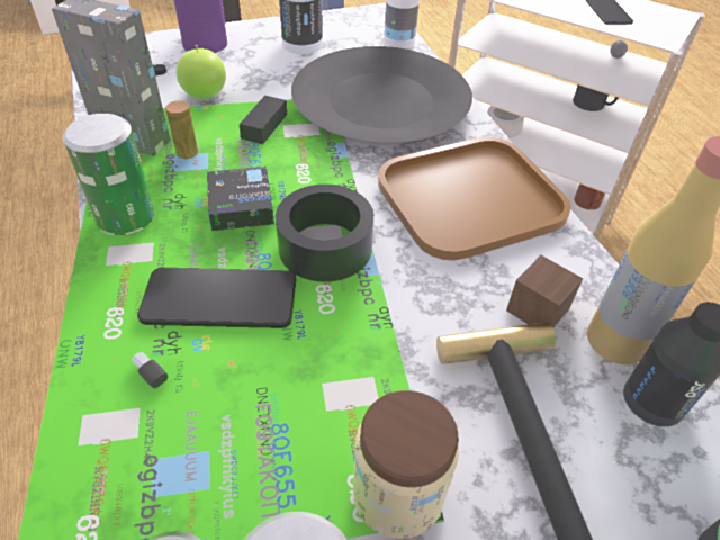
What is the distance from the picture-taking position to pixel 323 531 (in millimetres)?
360

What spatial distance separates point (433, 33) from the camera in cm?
273.8

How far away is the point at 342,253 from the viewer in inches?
24.23

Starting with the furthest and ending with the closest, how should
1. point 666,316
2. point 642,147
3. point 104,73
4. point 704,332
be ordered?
1. point 642,147
2. point 104,73
3. point 666,316
4. point 704,332

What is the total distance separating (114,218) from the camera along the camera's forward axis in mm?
656

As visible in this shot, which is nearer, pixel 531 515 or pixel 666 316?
pixel 531 515

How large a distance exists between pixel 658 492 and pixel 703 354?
122 millimetres

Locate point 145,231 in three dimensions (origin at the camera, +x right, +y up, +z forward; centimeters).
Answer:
(-24.4, 4.4, 68.6)

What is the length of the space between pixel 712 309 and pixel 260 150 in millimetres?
556

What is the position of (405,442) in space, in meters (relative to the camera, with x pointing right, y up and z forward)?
(0.031, -0.116, 0.404)

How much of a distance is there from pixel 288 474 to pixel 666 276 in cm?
35.0

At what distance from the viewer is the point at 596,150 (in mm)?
1700

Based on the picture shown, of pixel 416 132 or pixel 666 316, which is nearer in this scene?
pixel 666 316

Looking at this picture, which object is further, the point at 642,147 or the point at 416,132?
the point at 642,147

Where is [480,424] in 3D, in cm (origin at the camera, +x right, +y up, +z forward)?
(10.7, -13.7, 53.3)

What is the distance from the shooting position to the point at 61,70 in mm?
2422

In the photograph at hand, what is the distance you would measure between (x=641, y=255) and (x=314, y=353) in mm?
303

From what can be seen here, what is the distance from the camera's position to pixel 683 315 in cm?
164.4

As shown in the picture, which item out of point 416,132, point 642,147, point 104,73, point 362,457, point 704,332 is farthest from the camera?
point 642,147

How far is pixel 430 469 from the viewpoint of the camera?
0.392 m

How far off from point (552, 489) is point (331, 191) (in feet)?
1.227

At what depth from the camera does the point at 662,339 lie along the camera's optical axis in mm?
494

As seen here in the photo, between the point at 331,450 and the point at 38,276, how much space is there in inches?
57.31
